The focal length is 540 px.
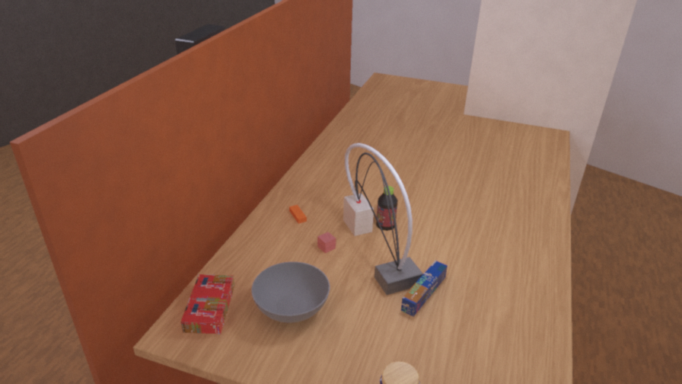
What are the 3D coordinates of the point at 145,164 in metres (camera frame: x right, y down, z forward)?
(-0.497, -0.069, 1.364)

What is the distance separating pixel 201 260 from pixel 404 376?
0.904 meters

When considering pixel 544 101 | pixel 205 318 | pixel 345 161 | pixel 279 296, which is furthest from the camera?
pixel 544 101

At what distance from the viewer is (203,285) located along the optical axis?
53.71 inches

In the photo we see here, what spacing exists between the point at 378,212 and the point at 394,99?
101.5cm

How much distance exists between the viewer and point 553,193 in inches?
72.32

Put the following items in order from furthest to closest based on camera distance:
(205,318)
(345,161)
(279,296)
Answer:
(345,161) → (279,296) → (205,318)

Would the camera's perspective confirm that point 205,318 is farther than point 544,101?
No

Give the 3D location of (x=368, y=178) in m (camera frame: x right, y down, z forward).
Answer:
(0.098, -0.047, 1.893)

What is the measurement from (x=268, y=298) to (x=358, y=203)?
408mm

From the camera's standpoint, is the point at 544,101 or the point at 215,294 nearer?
the point at 215,294

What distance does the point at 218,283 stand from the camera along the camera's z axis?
4.503ft

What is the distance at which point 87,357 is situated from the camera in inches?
51.93

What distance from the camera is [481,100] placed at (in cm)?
231.1

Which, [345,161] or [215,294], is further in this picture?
[345,161]

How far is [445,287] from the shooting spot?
56.29 inches

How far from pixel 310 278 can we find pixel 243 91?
2.351 feet

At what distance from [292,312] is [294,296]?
2.34 inches

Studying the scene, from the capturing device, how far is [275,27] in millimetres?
1907

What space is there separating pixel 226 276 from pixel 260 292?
10.7 cm

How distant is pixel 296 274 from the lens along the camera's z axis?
141.0 centimetres

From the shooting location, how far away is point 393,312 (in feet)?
4.431

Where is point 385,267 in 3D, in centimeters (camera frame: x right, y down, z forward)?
(11.9, 20.2, 142.6)
